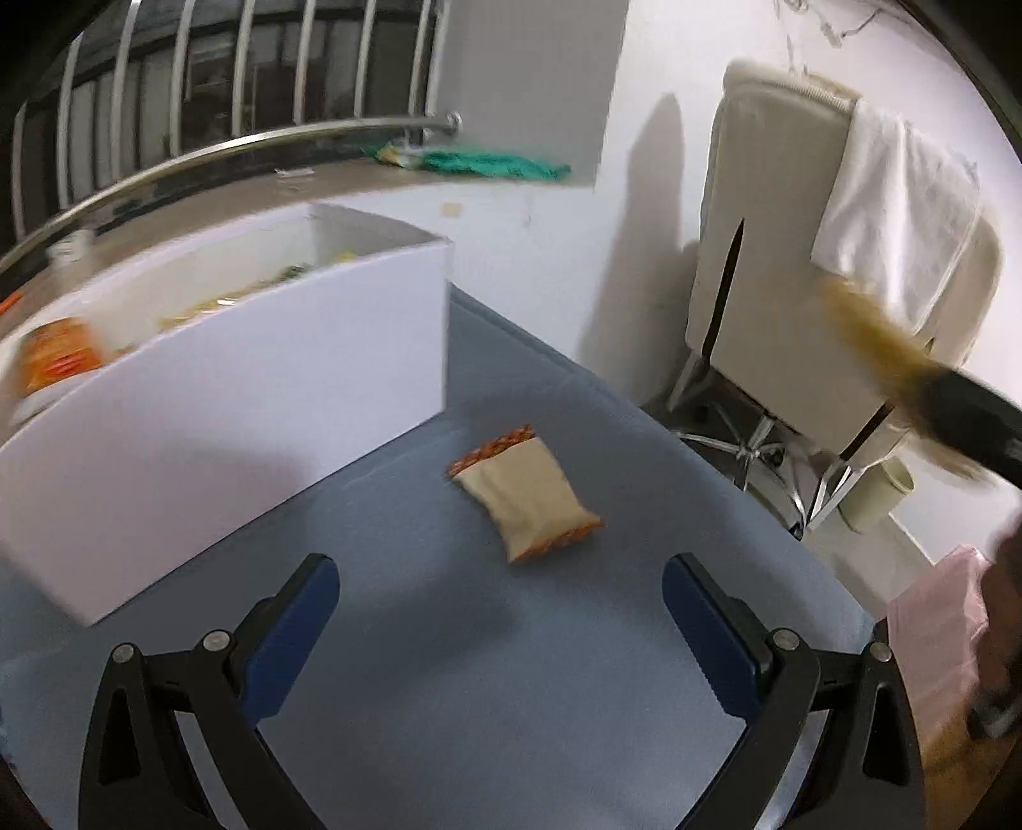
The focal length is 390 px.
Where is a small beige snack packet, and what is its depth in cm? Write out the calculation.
Position in the image: (527, 495)
Opposite edges: (491, 519), (561, 470)
Span in the image = sqrt((561 - 491)**2 + (519 - 470)**2) = 85 px
True span ~ 4.8 cm
Distance = focal length * true span / span in the image = 390 * 4.8 / 85 = 22.0 cm
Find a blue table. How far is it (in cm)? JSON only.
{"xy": [486, 690], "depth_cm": 14.5}
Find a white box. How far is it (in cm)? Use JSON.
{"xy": [256, 358], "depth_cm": 14.1}
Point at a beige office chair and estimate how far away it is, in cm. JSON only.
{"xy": [799, 288], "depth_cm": 43.6}
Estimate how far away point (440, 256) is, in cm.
18.5
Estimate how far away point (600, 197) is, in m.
0.554
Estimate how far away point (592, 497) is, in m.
0.229
